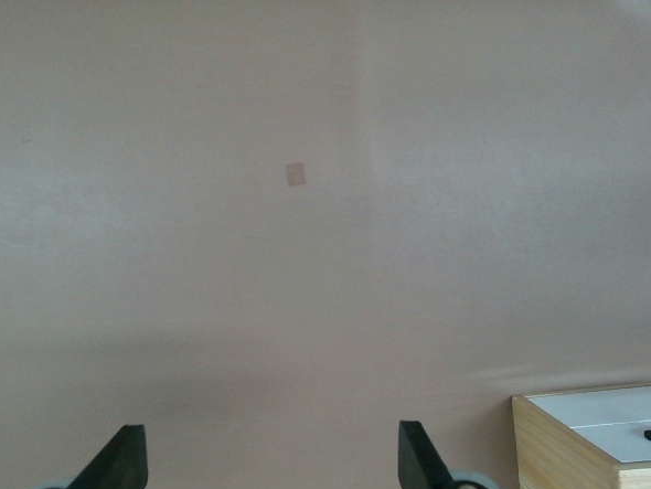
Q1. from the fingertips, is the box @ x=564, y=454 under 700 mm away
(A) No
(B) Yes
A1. B

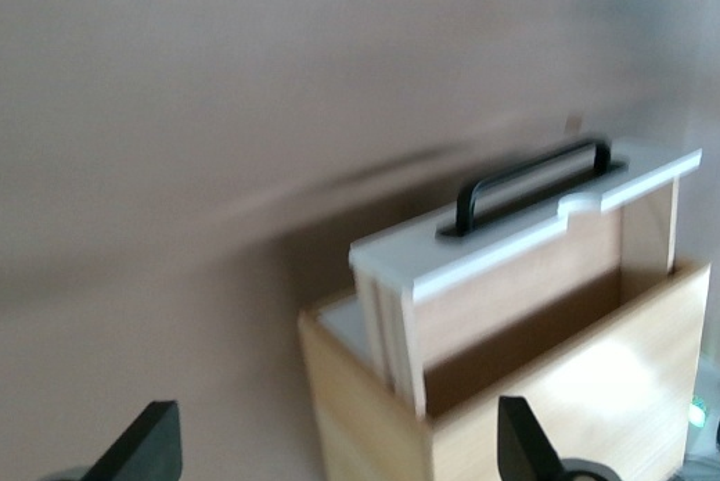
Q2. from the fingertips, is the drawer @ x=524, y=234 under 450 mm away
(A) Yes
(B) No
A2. A

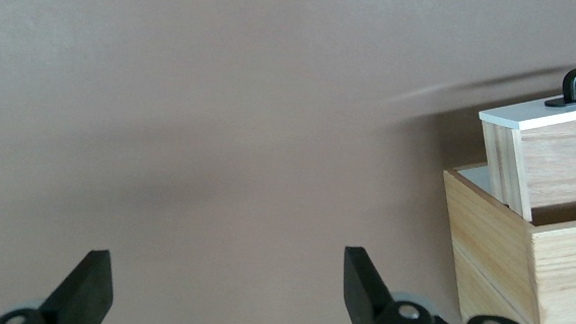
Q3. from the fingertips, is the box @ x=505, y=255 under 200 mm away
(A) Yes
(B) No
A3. B

